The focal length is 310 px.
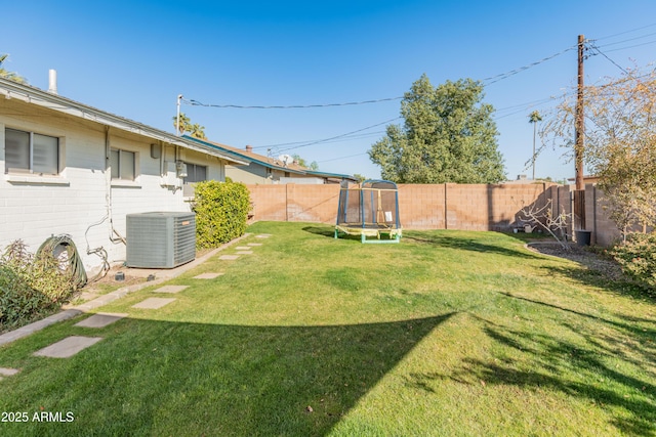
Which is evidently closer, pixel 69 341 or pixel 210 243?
pixel 69 341

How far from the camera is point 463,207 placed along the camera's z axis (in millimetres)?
12750

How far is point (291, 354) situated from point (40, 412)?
1660 mm

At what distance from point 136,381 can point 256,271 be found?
137 inches

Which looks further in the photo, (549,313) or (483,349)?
(549,313)

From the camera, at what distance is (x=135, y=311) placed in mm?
3760

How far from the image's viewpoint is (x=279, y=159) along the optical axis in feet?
74.1

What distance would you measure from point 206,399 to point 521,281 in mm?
4918

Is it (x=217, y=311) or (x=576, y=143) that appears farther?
(x=576, y=143)

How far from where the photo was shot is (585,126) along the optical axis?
20.6 feet

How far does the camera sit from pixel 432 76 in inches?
728

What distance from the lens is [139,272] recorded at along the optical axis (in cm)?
560

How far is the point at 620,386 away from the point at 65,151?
713cm

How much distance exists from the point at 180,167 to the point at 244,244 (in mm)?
2621

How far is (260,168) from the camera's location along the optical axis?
19.9 metres

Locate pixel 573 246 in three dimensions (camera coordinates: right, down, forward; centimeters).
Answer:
(662, 75, 829)

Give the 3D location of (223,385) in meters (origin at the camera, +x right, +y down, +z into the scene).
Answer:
(-0.75, 1.21, 2.22)

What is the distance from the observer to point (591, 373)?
7.84ft

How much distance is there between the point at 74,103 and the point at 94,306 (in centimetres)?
280

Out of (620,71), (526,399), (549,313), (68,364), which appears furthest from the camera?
(620,71)

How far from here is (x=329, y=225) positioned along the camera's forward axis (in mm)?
13750

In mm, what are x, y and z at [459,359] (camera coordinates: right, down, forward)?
(1111, 1193, 2594)

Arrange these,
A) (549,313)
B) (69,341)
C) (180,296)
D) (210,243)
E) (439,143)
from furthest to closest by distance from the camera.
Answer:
(439,143) → (210,243) → (180,296) → (549,313) → (69,341)
